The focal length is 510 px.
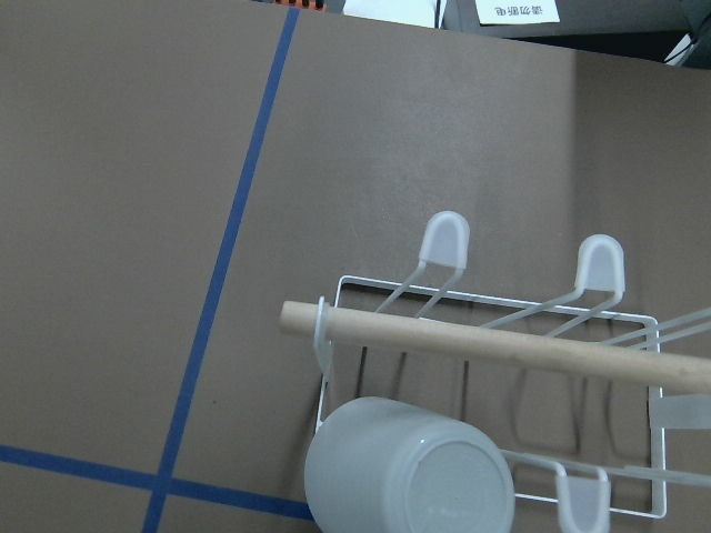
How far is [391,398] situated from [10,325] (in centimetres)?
27.7

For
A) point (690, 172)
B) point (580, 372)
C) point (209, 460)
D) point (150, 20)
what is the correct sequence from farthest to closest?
point (150, 20) > point (690, 172) > point (209, 460) > point (580, 372)

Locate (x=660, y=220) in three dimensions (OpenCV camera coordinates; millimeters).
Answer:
(238, -35, 402)

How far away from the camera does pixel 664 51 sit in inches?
20.86

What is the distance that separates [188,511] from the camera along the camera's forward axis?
1.090 ft

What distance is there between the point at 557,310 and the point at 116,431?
0.320 m

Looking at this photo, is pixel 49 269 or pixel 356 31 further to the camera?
pixel 356 31

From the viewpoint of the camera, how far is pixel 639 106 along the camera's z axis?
434 millimetres

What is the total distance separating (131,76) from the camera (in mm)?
434

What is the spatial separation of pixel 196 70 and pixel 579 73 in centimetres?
32.9

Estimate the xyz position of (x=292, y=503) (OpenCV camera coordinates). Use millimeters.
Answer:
(-42, 156, 335)

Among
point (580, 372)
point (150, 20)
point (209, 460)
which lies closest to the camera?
point (580, 372)

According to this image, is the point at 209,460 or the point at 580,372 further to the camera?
the point at 209,460

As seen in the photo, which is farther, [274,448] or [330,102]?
[330,102]

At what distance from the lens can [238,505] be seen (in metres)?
0.334

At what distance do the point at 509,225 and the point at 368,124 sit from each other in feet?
0.461

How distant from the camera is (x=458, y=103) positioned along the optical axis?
431mm

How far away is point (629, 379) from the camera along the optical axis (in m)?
0.195

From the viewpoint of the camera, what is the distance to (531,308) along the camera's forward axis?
0.373 m

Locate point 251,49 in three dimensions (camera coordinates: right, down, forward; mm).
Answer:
(-91, -186, 444)

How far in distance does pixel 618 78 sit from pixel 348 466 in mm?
403

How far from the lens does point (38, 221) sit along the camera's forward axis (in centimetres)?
39.2

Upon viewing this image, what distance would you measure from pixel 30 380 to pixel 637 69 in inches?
21.27
